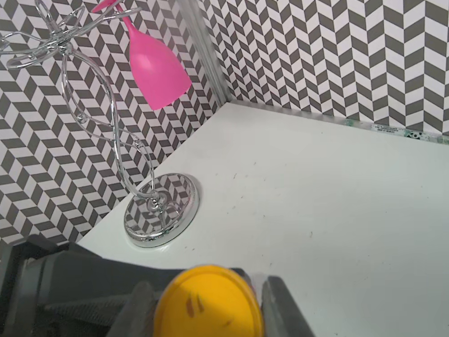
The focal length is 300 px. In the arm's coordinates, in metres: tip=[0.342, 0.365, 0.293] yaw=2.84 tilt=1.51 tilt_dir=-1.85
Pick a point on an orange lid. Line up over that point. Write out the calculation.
Orange lid: pixel (208, 325)
Going straight down, the gripper lands: below the picture
Error right in the picture ≈ 0.002 m
Error up in the picture ≈ -0.009 m (as if seen from straight overhead; perspective puts the point's pixel above the landing spot)
Picture right, in the arm's axes = (cos(yaw), sin(yaw)) = (cos(2.84), sin(2.84)) = (-0.955, 0.297)
Picture up, in the arm's axes = (-sin(yaw), cos(yaw)) = (-0.297, -0.955)
Move = error right · picture right + error up · picture up = 0.002 · (-0.955, 0.297) + (-0.009) · (-0.297, -0.955) = (0.001, 0.009) m
Goal = tip + move = (0.342, 0.365) + (0.001, 0.009) = (0.343, 0.374) m
Distance to move = √(0.001² + 0.009²) = 0.009 m
Lined up before the move (within 0.02 m)? 0.009 < 0.02, so yes
